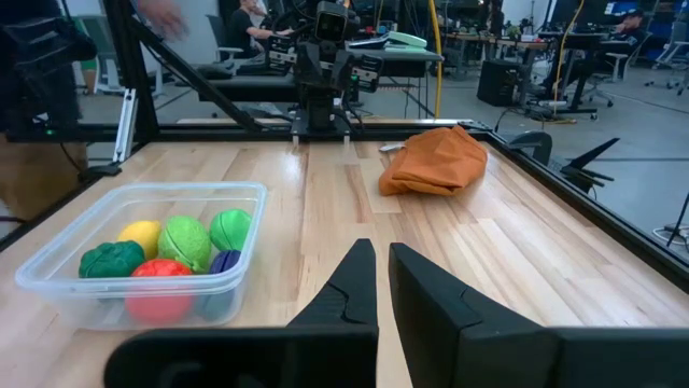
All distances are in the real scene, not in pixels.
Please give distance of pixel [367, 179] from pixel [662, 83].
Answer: I get 7.08 m.
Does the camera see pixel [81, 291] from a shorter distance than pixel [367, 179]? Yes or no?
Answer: yes
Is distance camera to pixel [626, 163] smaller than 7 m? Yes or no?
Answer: yes
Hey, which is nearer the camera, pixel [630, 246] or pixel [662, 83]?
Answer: The nearer one is pixel [630, 246].
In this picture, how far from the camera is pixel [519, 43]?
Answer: Pixel [519, 43] sits about 4.09 m away.
